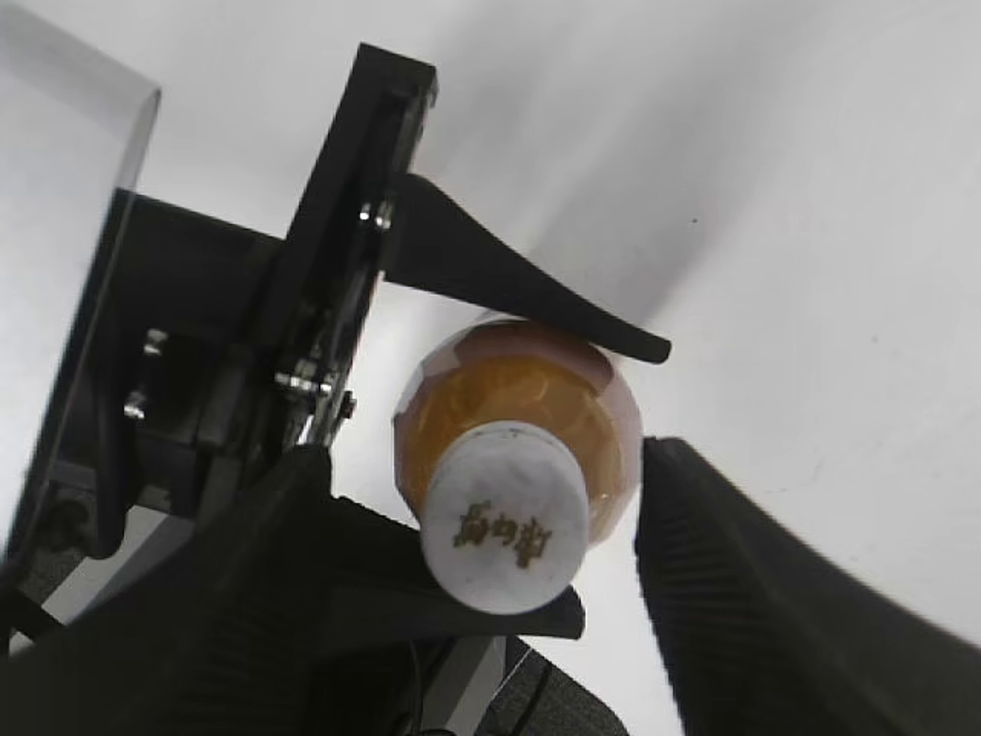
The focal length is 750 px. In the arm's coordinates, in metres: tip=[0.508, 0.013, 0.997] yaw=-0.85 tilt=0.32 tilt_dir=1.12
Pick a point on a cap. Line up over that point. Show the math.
Cap: pixel (508, 535)
Going straight down, the gripper lands at: (489, 491)
Offset right in the image ≈ 0.003 m
Offset up in the image ≈ -0.008 m
Image right, in the arm's axes = (cos(yaw), sin(yaw)) = (cos(-0.85), sin(-0.85)) = (0.660, -0.751)
Image up, in the arm's axes = (-sin(yaw), cos(yaw)) = (0.751, 0.660)
Move = offset right × image right + offset up × image up = 0.003 × (0.660, -0.751) + (-0.008) × (0.751, 0.660) = (-0.004, -0.008) m
Target = tip + move = (0.508, 0.013) + (-0.004, -0.008) = (0.504, 0.005) m
Distance to move = √((-0.004)² + (-0.008)²) = 0.009 m
Lined up before the move (within 0.02 m)? 0.009 < 0.02, so yes
